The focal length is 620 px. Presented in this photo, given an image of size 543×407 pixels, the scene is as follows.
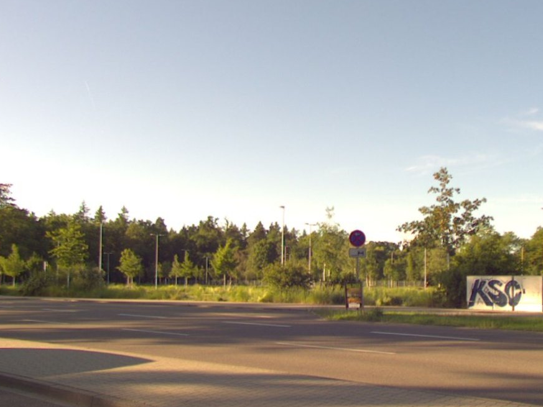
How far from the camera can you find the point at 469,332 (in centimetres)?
1659

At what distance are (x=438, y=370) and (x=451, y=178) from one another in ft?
67.1

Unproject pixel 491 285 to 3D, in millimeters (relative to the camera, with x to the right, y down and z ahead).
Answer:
(9134, 3294, 25125)

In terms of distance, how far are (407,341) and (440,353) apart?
2.21m

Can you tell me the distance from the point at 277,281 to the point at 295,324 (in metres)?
14.6

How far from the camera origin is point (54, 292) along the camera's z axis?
47.2 metres

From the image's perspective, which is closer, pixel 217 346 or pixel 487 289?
pixel 217 346

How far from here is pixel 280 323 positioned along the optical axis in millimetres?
20179

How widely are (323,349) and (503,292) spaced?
15.2 meters

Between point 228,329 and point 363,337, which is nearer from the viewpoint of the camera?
point 363,337

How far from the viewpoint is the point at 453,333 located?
52.7ft

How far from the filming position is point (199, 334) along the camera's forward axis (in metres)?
15.9

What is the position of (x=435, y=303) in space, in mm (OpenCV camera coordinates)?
(7378, 4349, 27193)

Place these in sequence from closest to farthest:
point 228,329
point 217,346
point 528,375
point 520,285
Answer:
point 528,375
point 217,346
point 228,329
point 520,285

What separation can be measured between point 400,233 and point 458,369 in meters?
20.3

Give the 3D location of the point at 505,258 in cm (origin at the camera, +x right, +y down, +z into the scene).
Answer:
(1046, 235, 2709)

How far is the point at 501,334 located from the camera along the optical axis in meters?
15.6

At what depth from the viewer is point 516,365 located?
957 cm

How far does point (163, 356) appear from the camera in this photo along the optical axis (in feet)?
36.4

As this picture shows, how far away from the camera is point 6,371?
8.65 metres

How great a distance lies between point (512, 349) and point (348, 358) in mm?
3610

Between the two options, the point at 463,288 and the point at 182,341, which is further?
the point at 463,288

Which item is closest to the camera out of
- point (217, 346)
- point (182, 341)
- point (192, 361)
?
point (192, 361)
